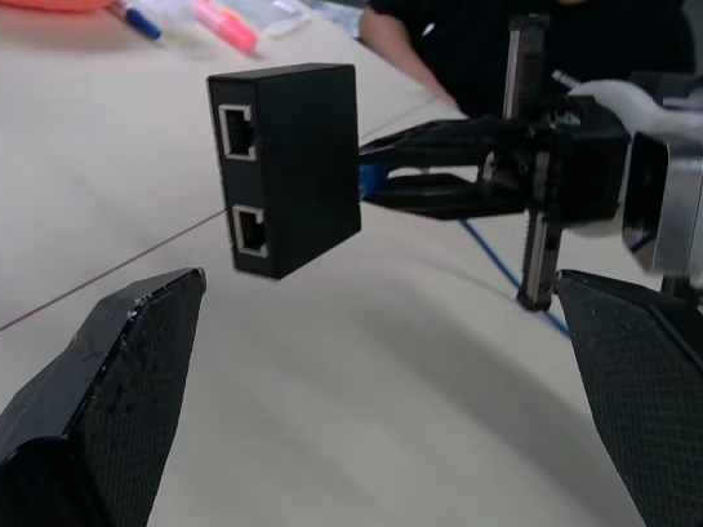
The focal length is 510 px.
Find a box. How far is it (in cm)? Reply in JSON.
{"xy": [289, 164], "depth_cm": 13.9}
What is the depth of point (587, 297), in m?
0.089
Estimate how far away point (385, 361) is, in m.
0.258
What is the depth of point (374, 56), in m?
0.742
